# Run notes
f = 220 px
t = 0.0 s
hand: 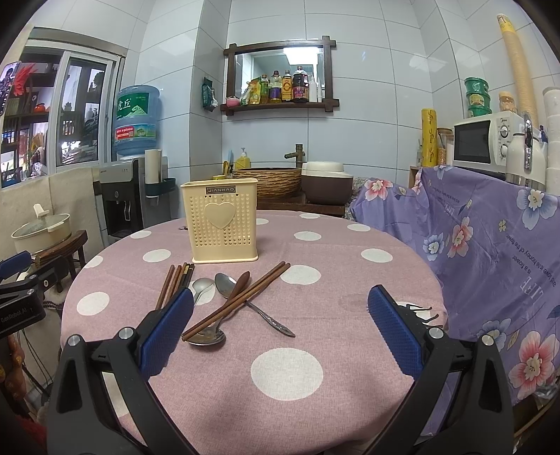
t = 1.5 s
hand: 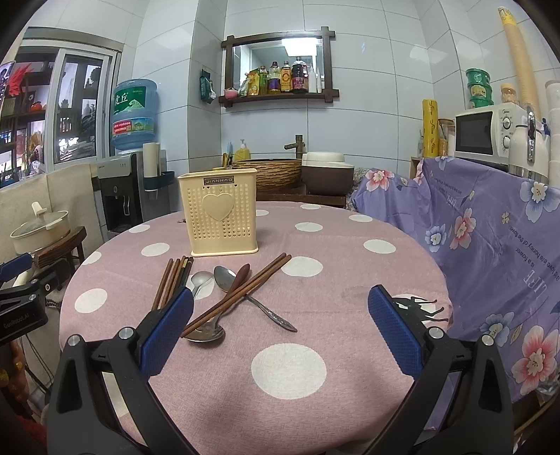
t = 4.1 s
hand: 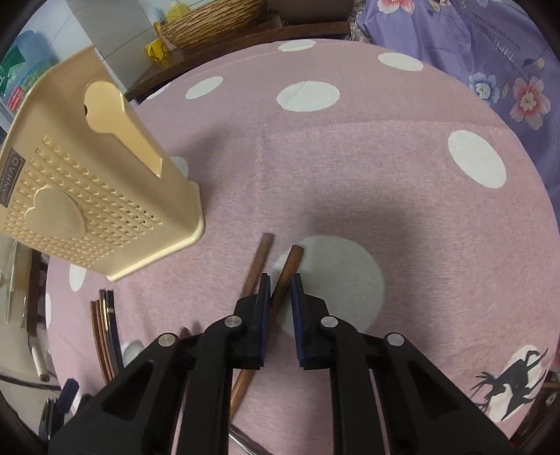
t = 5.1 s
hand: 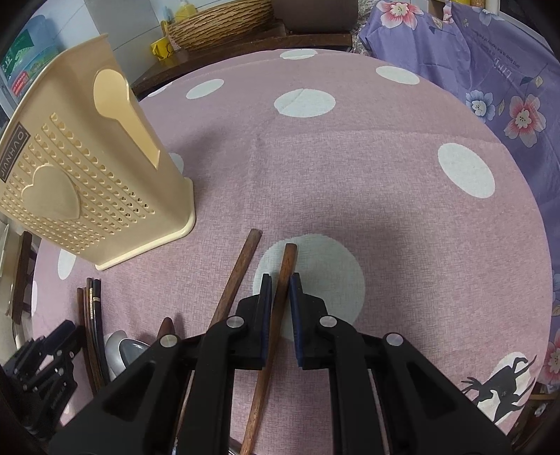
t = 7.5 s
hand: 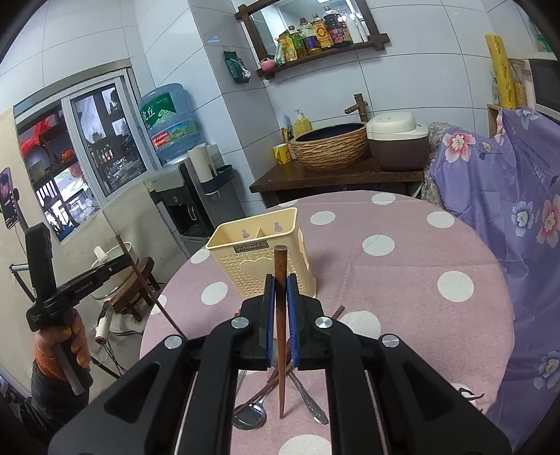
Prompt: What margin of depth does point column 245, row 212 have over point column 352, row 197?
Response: 65.7 cm

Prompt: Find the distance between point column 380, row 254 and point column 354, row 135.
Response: 56.3 cm

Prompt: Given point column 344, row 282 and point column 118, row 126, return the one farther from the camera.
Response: point column 118, row 126

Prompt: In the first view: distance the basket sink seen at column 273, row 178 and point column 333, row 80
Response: 82.3 cm

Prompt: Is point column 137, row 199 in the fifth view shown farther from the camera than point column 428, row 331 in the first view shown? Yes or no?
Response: yes

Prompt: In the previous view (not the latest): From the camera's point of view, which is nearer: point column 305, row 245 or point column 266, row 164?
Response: point column 305, row 245

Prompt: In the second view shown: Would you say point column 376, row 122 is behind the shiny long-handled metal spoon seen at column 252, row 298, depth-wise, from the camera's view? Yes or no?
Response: yes

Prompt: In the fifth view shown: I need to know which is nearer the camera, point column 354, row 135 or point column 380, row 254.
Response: point column 380, row 254

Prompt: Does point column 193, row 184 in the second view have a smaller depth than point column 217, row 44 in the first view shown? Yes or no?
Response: yes

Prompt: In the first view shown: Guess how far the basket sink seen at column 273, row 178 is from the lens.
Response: 98.6 cm

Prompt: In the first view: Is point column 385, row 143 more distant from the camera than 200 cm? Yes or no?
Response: no

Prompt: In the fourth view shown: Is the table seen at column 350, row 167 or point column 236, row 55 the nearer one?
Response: the table seen at column 350, row 167

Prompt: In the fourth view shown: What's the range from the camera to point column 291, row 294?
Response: 10.2 cm

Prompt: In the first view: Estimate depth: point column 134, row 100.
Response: 77.1 cm

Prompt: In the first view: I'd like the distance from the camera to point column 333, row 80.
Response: 113.6 cm

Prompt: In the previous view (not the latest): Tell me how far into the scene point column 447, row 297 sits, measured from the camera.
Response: 10.4 cm

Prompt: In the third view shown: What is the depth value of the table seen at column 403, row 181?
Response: 13.9 cm

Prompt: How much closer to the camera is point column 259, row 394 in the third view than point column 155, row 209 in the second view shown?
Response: 91.9 cm

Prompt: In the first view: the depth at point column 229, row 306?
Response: 26.8 cm

